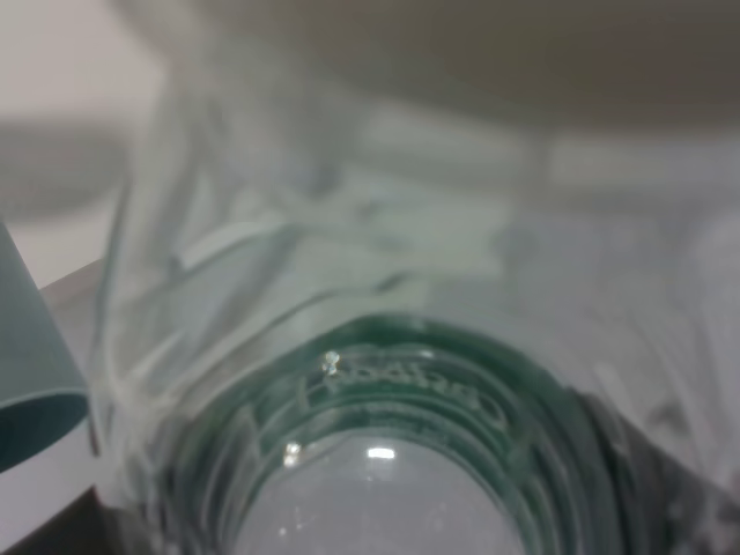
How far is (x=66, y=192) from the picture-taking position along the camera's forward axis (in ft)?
0.913

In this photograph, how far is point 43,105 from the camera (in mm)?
236

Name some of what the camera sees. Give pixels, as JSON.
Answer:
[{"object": "bottle", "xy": [383, 380]}]

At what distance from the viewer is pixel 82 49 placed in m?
0.226

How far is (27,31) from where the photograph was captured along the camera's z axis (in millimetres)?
209

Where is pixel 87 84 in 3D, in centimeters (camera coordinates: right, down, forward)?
(-9.6, -6.5, 24.0)

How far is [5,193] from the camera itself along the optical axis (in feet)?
0.849

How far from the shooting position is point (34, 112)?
23.6cm

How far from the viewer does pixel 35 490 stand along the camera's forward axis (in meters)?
0.369

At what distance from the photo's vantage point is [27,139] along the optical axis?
0.798ft

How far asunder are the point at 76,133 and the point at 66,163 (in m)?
0.015

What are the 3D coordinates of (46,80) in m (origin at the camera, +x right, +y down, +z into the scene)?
(-0.104, -0.063, 0.228)
